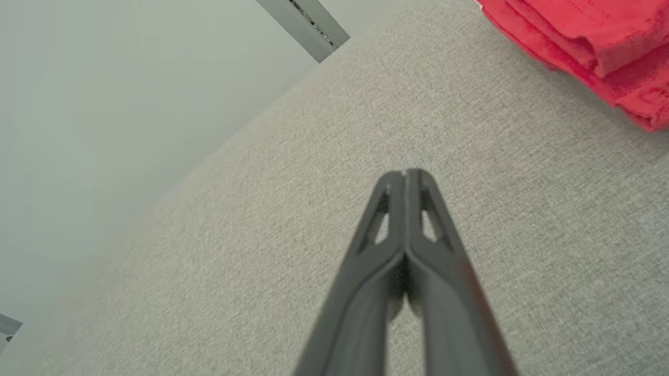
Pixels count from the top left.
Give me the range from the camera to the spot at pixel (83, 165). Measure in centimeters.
83.4cm

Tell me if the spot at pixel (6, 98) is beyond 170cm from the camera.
no

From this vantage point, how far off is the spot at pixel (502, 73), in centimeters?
25.6cm

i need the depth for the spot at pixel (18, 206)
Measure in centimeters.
87.3cm

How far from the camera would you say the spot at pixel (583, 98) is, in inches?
8.3in

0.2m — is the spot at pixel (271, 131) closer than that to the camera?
no

